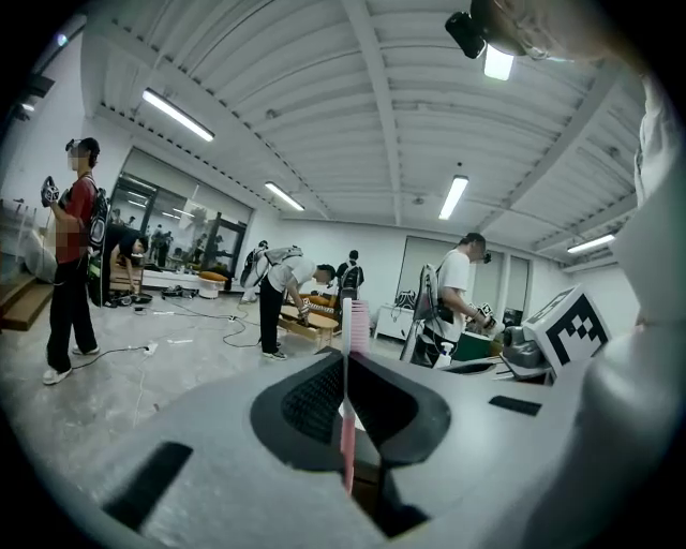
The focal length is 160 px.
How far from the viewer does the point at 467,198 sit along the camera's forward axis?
2.209m

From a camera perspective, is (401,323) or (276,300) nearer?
(276,300)

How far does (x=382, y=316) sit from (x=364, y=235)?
7.046ft

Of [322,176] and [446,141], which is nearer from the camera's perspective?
[446,141]

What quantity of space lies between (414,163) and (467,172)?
763 mm

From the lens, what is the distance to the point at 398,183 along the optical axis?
2264 mm

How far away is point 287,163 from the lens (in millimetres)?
2453

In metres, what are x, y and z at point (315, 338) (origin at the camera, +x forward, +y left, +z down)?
(1.818, 0.329, 0.771)

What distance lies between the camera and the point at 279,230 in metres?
4.964

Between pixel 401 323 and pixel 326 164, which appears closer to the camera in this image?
pixel 326 164

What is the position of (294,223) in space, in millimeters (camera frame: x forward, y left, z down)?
(4827, 1542, -1555)

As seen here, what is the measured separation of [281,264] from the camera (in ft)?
5.238

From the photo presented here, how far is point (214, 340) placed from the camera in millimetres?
1585

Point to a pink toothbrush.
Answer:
(348,413)

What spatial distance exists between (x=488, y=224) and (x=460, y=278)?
270.7cm

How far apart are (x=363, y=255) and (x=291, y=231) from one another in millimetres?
2426

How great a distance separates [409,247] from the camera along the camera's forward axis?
386.3cm

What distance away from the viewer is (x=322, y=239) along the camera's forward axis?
4.510 meters
